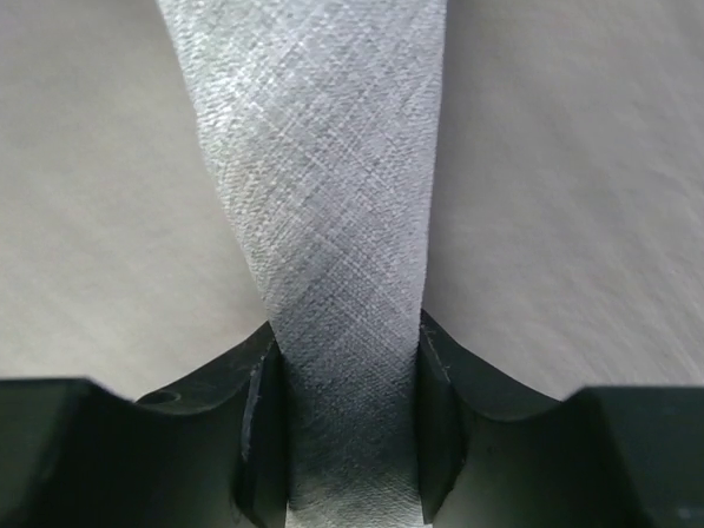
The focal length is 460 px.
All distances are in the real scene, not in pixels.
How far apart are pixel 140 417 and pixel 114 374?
13.8 centimetres

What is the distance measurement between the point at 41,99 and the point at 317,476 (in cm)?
12.5

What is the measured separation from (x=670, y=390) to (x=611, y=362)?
0.450 feet

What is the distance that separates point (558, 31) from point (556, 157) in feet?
0.106

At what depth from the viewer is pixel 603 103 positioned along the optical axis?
12.2 centimetres

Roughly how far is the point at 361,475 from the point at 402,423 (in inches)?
0.64

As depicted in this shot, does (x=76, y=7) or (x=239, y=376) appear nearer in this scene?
(x=239, y=376)

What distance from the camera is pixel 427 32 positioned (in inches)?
3.63

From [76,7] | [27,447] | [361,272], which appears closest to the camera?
[27,447]

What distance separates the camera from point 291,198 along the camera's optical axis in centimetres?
9.3

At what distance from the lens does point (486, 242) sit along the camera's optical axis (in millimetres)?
138

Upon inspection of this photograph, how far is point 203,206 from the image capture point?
13.8 centimetres

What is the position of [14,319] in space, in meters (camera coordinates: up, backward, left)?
(-0.019, -0.157, 0.114)

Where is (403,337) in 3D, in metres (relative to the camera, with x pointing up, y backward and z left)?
(-0.017, -0.107, -0.012)

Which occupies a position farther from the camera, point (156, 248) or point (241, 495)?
point (156, 248)

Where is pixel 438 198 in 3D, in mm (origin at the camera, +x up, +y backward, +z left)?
(19, -134, -25)

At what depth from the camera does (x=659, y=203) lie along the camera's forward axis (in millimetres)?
131

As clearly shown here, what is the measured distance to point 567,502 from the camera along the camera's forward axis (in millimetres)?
40

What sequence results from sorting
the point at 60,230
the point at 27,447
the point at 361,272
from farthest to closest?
the point at 60,230 > the point at 361,272 > the point at 27,447

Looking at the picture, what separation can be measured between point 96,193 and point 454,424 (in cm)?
12.2

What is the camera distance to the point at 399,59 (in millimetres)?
90

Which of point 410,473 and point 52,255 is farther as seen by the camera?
point 52,255

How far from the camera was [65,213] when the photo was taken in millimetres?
141
